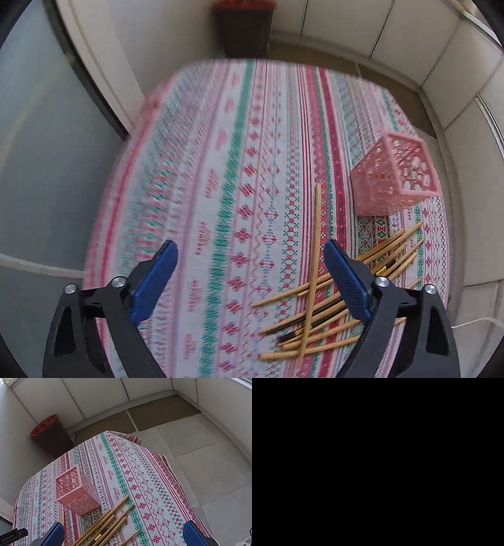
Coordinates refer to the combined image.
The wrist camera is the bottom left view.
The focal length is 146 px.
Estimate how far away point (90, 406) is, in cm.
104.7
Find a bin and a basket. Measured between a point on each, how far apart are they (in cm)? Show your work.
Bin: pixel (51, 435), depth ≈ 89.7 cm
Basket: pixel (76, 492), depth ≈ 30.2 cm
Offset in the image plane ≈ 54.4 cm
Depth offset = 89.7 − 30.2 = 59.5 cm
Total distance = √(offset in the image plane² + depth offset²) = √(54.4² + 59.5²) = 80.6 cm
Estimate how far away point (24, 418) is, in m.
0.876
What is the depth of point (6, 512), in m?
0.468
